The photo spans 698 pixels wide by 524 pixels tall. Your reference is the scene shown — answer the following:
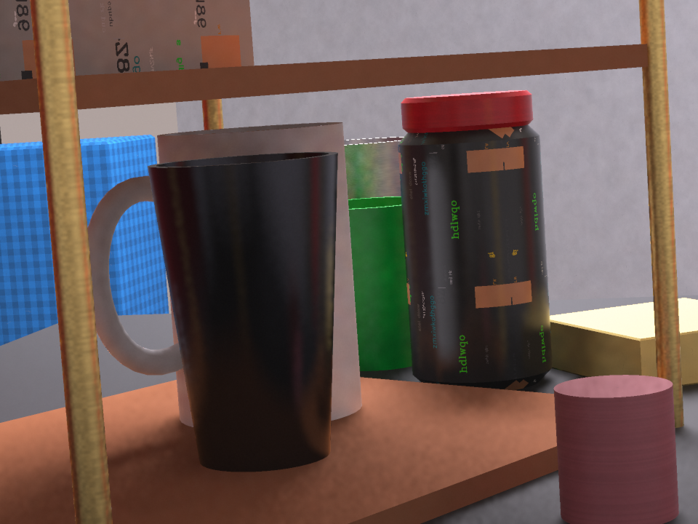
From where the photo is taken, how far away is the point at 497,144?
712mm

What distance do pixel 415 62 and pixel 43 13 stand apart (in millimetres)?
147

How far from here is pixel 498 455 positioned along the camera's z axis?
572 mm

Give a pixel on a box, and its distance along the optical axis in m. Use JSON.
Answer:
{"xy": [621, 341], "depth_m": 0.717}

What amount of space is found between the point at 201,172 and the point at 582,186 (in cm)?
451.7

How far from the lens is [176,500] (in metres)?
0.541

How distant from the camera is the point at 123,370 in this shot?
853 millimetres

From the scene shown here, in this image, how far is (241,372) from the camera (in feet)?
1.859

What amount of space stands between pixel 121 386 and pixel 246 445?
0.246 m

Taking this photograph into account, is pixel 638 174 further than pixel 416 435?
Yes

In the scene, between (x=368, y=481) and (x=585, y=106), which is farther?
(x=585, y=106)

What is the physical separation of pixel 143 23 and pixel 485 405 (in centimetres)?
19.9

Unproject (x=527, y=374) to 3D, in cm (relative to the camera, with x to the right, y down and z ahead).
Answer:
(7.7, 4.9, 72.7)

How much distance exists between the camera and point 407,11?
541.9 centimetres

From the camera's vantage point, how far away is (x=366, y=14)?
555.2 centimetres

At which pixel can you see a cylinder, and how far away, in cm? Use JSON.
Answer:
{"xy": [616, 450], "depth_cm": 50.0}

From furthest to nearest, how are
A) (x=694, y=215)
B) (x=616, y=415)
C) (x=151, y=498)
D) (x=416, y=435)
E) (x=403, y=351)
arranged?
(x=694, y=215) > (x=403, y=351) > (x=416, y=435) > (x=151, y=498) > (x=616, y=415)

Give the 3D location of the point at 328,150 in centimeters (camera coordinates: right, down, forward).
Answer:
(-0.8, -4.3, 64.6)

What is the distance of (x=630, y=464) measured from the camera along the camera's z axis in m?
0.500
